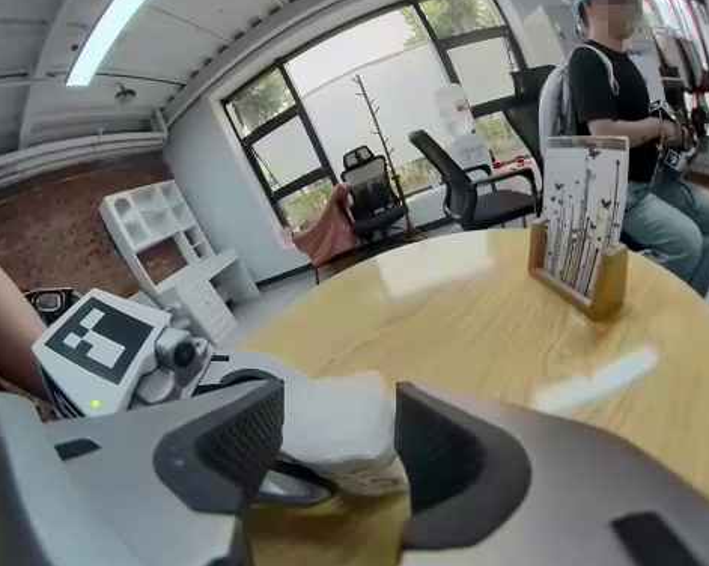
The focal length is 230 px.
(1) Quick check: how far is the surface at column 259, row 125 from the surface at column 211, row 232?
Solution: 1.642 m
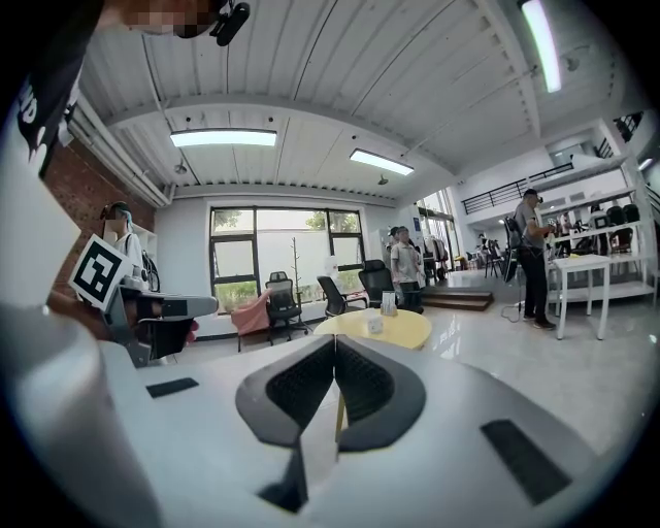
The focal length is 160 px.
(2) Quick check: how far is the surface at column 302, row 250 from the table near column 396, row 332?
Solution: 3.011 m
